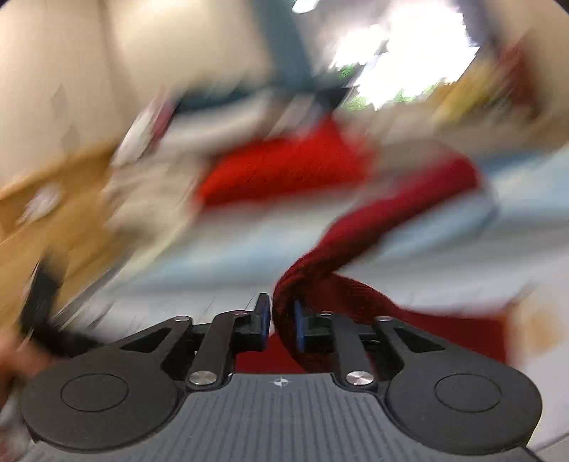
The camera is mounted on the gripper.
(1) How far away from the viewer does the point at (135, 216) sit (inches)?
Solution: approx. 38.1 in
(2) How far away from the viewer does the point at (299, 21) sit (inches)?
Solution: approx. 52.8 in
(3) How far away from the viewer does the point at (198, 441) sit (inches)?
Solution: approx. 1.5 in
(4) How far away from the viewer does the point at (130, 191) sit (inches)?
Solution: approx. 39.7 in
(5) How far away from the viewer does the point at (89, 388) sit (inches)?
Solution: approx. 1.7 in
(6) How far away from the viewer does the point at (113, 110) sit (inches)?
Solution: approx. 49.3 in
